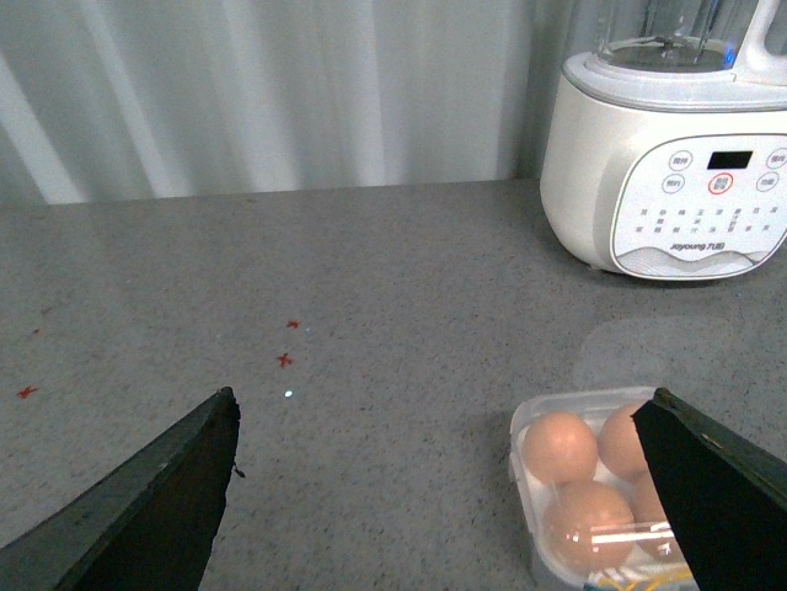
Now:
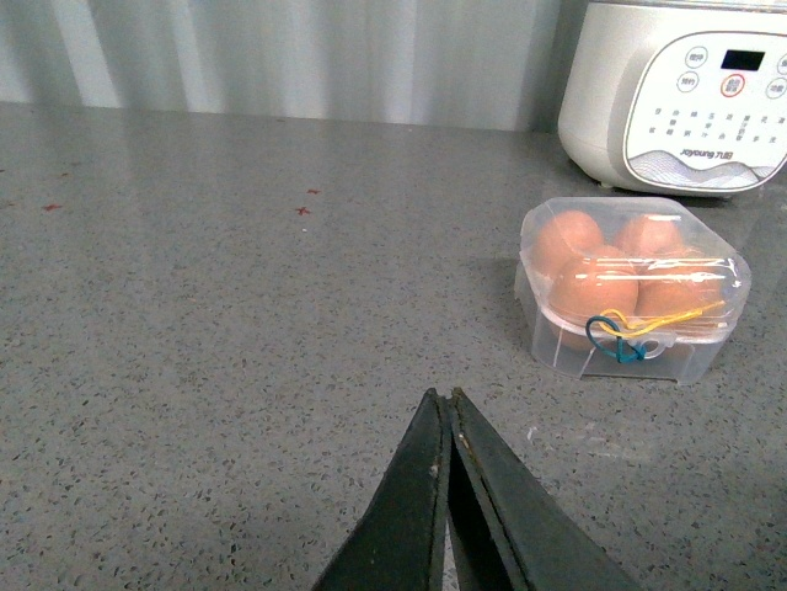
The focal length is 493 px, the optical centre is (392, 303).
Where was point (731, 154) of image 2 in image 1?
[722, 244]
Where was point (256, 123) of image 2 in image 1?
[227, 208]
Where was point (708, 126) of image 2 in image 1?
[698, 221]
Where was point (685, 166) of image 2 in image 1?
[676, 259]
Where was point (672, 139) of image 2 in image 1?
[660, 236]
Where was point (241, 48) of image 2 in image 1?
[201, 130]
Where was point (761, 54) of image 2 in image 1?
[749, 153]
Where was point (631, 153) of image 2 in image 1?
[619, 251]
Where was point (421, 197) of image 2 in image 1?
[405, 316]
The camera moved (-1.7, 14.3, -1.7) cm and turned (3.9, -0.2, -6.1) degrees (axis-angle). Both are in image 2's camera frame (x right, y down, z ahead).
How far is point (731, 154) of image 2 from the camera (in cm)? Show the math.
Match in image 1: (722, 244)
Lens distortion: small
Corrected for the turn = (722, 244) rotated by (-3.9, 0.2, 6.1) degrees = (726, 313)
Disparity in y = 313 - 154 = 159 px
Pixels from centre = 313 - 303 = 10 px
Depth = (focal length · move down - pixels from centre · move ahead) / disparity = (493 · 14.3 - 10 · (-1.7)) / 159 = (7049.9 - (-17)) / 159 = 7066.9 / 159 = 44.4 cm
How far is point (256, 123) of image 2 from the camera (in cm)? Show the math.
Match in image 1: (227, 208)
Lens distortion: small
Corrected for the turn = (227, 208) rotated by (-3.9, 0.2, 6.1) degrees = (240, 226)
Disparity in y = 226 - 123 = 103 px
Pixels from centre = 226 - 303 = -77 px
Depth = (focal length · move down - pixels from centre · move ahead) / disparity = (493 · 14.3 - (-77) · (-1.7)) / 103 = (7049.9 - 130.9) / 103 = 6919 / 103 = 67.2 cm
